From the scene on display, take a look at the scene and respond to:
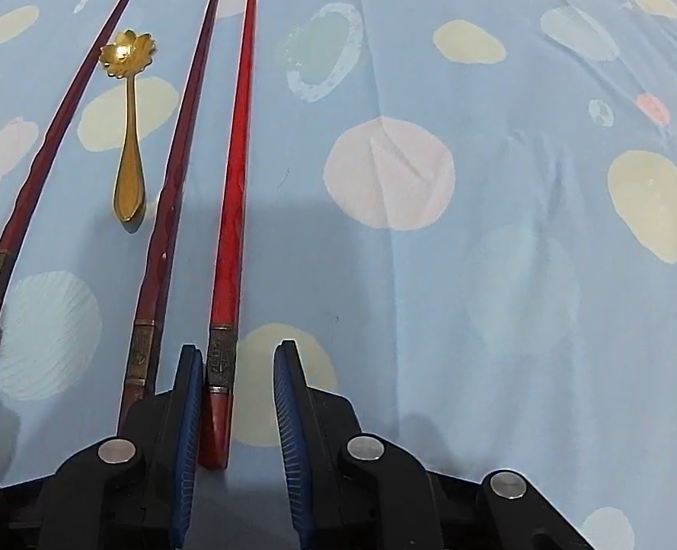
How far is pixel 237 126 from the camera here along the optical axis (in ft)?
0.555

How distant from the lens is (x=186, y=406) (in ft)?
0.301

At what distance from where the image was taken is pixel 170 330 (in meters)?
0.132

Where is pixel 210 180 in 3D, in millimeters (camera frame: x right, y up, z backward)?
(-44, 33, -158)

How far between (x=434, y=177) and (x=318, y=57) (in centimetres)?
8.0

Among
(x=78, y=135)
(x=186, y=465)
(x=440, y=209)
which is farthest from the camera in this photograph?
(x=78, y=135)

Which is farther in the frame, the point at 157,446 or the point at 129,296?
the point at 129,296

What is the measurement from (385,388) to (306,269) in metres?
0.043

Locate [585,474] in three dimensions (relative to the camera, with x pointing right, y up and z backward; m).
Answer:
(0.071, -0.055, -0.110)

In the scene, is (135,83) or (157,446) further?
(135,83)

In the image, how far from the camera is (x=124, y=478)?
0.222ft

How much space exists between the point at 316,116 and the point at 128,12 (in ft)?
0.494

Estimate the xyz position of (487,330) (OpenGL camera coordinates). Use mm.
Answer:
(44, -16, -131)

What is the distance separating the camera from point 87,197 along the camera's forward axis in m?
0.157

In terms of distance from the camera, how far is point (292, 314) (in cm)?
13.5

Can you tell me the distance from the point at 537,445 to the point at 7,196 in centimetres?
21.2

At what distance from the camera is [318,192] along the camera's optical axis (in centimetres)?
15.5

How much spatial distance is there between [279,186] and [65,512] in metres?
0.122

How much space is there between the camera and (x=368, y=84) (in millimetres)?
180

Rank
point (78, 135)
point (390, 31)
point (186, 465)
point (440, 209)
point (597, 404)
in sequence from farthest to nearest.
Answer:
point (390, 31) → point (78, 135) → point (440, 209) → point (597, 404) → point (186, 465)

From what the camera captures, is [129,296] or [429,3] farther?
[429,3]

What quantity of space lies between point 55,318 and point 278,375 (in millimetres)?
80

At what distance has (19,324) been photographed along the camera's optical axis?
0.434 feet
